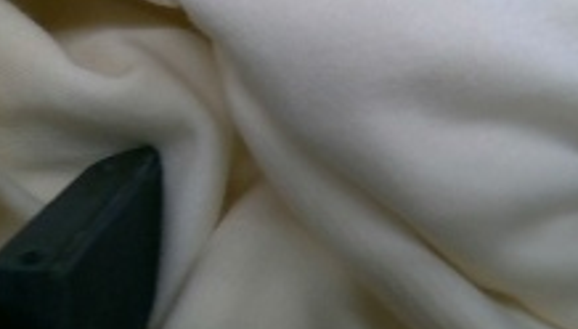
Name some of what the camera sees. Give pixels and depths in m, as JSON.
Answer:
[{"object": "cloth", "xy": [446, 27], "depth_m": 0.069}]

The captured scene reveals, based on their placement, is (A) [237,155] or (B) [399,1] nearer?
(B) [399,1]

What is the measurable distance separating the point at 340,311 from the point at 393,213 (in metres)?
0.017

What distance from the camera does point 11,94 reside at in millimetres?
89

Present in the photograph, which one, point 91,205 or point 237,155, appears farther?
point 237,155

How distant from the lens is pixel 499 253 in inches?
2.99

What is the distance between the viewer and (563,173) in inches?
2.96

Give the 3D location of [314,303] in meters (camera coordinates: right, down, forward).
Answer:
(0.004, 0.021, 0.086)

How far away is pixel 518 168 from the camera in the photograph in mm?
73

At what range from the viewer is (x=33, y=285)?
66mm

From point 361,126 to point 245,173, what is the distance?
0.103 ft

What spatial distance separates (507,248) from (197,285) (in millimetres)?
47

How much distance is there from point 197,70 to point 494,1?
0.155ft

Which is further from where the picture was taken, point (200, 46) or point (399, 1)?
point (200, 46)

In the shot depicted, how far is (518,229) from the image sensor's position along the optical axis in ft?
0.248

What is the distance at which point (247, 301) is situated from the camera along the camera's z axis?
8.9 cm

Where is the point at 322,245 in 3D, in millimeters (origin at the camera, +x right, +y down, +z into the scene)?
(5, 12, 87)

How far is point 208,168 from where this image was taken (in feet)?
0.311
